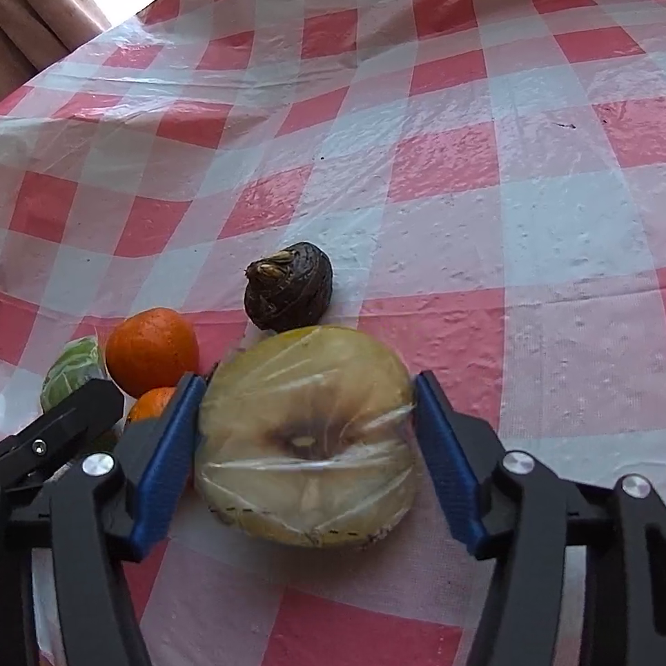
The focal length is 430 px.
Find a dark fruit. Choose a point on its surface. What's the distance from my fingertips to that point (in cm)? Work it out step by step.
Where the fingertips would meet: at (313, 394), depth ≈ 12.9 cm
Dark fruit: at (286, 293), depth ≈ 16.5 cm
Forward = object depth − fingertip depth = 16.5 − 12.9 = 3.6 cm
Right of the fingertips ≈ -1.0 cm
Down from the fingertips ≈ -3.0 cm
Straight-line distance = √(forward² + right² + down²) = √(3.6² + (-1.0)² + (-3.0)²) = 4.8 cm
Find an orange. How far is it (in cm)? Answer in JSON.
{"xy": [152, 346], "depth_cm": 16.5}
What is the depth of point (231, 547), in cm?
12.5
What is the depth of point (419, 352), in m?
0.14
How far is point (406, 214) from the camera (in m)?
0.19
